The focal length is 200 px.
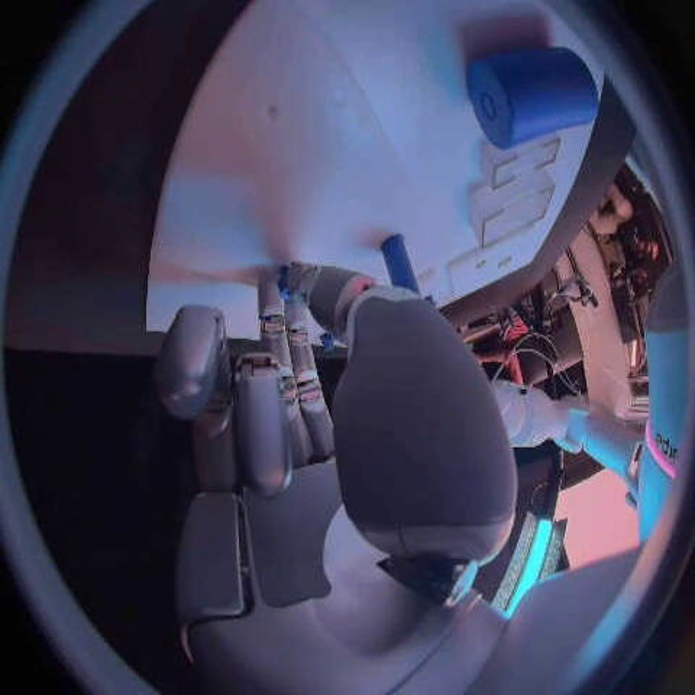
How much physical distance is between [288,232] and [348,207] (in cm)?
3.5

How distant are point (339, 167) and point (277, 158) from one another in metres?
0.030

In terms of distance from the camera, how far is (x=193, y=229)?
7.2 centimetres

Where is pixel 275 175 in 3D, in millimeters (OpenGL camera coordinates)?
(-29, 61, -70)

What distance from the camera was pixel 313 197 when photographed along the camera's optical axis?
87mm

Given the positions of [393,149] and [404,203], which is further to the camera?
[404,203]

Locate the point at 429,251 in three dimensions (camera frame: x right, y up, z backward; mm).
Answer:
(79, 71, -159)

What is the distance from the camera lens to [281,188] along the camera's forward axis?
77 millimetres

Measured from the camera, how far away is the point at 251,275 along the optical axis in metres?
0.117

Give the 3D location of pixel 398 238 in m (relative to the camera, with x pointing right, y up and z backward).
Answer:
(0.038, 0.059, -0.119)

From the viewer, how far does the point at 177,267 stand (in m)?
0.084

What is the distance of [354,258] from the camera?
0.454 feet

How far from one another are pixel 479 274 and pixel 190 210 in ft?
0.981

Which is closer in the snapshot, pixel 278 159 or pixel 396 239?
pixel 278 159

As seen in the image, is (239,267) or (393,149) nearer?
(393,149)

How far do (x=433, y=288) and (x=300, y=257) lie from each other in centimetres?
18.3

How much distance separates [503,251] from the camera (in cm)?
17.2

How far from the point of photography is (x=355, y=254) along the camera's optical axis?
13.4 centimetres

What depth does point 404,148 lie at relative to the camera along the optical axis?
0.244 feet
